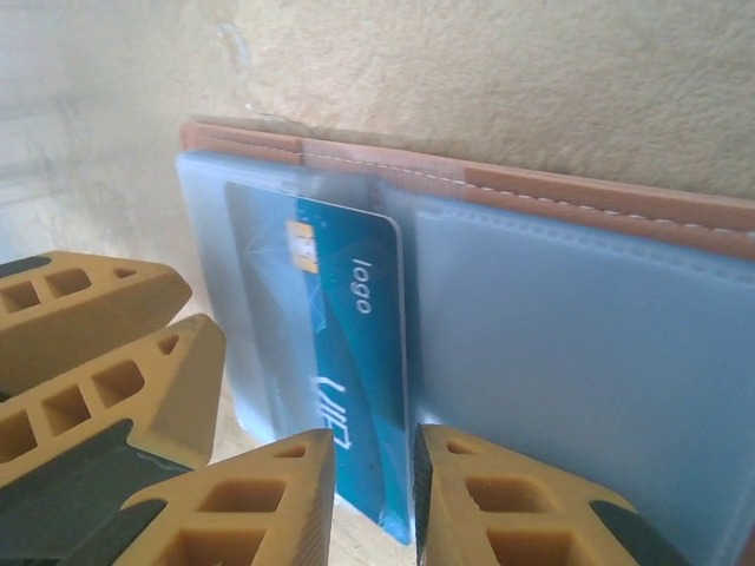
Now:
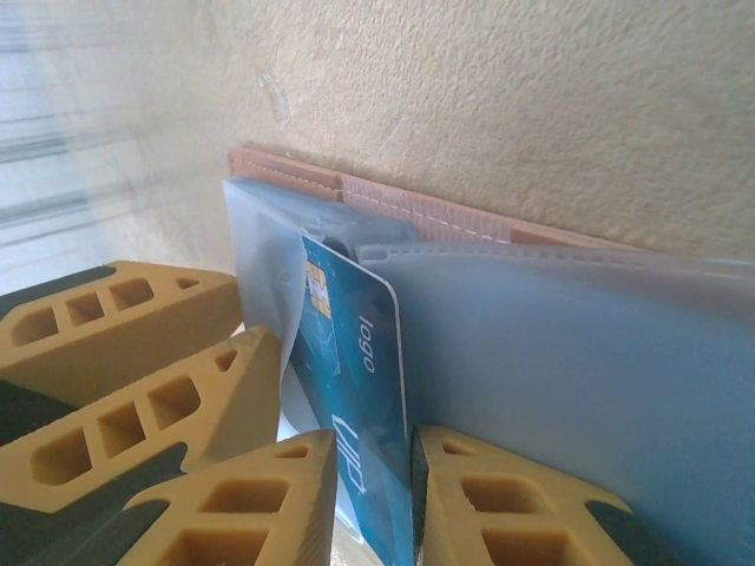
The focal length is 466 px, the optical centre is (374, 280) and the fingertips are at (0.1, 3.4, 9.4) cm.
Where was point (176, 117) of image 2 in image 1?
[113, 78]
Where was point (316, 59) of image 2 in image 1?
[284, 6]
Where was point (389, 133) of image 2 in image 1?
[360, 77]
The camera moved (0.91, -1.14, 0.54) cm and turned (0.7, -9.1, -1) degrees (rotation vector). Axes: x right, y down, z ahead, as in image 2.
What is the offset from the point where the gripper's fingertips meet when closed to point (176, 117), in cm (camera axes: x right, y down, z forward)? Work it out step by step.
In image 1: (113, 78)
Lens distortion: small
With the camera's turn undone = (113, 78) rotated by (-0.7, 9.1, 1) degrees = (207, 95)
Parallax in x = 207 - 176 = 31 px
Pixels from centre = 207 - 374 = -167 px
Depth = (focal length * move right - pixels from centre * move ahead) / parallax = (466 * 0.91 - (-167) * 0.54) / 31 = (424.06 - (-90.18)) / 31 = 514.24 / 31 = 16.6 cm
Right of the camera = (x - centre x) * depth / focal length = (176 - 374) * 16.6 / 466 = -7.1 cm
Down from the camera = (y - centre y) * depth / focal length = (117 - 280) * 16.6 / 466 = -5.8 cm
Offset = (right, down, depth) - fingertips = (-7.1, -5.8, 16.6) - (0.1, 3.4, 9.4) = (-7.2, -9.2, 7.2) cm
Between the fingers? no
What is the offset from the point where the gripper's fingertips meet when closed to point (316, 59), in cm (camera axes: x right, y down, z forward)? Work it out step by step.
In image 1: (284, 6)
Lens distortion: small
With the camera's turn undone = (284, 6) rotated by (-0.7, 9.1, 1) degrees = (364, 17)
Parallax in x = 364 - 316 = 48 px
Pixels from centre = 364 - 374 = -10 px
Depth = (focal length * move right - pixels from centre * move ahead) / parallax = (466 * 0.91 - (-10) * 0.54) / 48 = (424.06 - (-5.4)) / 48 = 429.46 / 48 = 8.9 cm
Right of the camera = (x - centre x) * depth / focal length = (316 - 374) * 8.9 / 466 = -1.1 cm
Down from the camera = (y - centre y) * depth / focal length = (59 - 280) * 8.9 / 466 = -4.2 cm
Offset = (right, down, depth) - fingertips = (-1.1, -4.2, 8.9) - (0.1, 3.4, 9.4) = (-1.2, -7.6, -0.5) cm
Between the fingers? no
